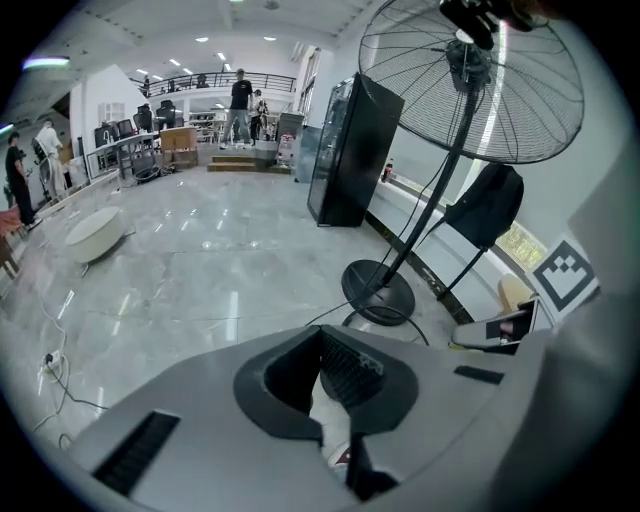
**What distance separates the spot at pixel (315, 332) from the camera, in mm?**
94 millimetres

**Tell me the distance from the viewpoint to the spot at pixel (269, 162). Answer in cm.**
225.0 centimetres

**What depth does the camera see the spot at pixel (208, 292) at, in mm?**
536 millimetres

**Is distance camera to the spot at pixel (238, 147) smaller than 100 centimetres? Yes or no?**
no

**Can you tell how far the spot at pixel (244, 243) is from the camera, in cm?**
81.7 centimetres

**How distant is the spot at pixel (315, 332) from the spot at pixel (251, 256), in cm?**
74.5 centimetres

